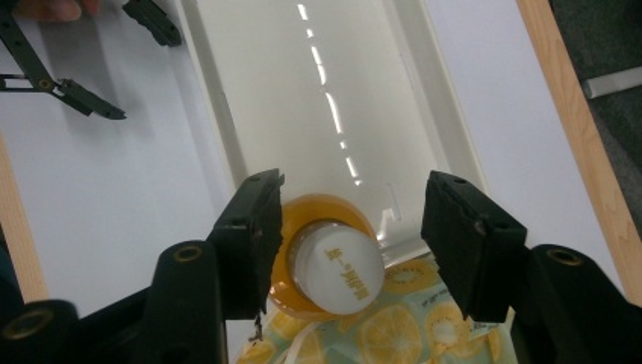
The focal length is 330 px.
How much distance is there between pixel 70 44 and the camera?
25.7 centimetres

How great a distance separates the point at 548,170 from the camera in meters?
0.34

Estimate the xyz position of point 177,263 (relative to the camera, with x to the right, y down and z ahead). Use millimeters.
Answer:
(-28, 16, 64)

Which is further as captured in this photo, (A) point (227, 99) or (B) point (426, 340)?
(A) point (227, 99)

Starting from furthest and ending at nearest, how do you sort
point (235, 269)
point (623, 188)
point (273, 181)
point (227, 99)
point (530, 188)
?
point (623, 188) → point (530, 188) → point (227, 99) → point (273, 181) → point (235, 269)

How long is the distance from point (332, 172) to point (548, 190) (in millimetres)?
233

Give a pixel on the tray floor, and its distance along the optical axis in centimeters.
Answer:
(265,91), 28.4 centimeters

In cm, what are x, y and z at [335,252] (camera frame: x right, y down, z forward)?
(0.6, 2.9, 13.4)

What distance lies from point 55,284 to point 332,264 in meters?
0.23

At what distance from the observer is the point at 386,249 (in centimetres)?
29.0

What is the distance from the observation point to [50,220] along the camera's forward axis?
9.49 inches

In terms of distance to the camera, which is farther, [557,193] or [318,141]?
[557,193]

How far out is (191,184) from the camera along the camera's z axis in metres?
0.27

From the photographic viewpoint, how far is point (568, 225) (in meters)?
0.34

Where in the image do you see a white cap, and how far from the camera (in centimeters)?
[341,276], 13.3 centimeters

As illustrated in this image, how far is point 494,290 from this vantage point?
74 millimetres

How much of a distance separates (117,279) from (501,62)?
410 millimetres

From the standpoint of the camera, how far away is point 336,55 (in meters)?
0.30

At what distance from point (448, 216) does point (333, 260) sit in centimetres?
5.9
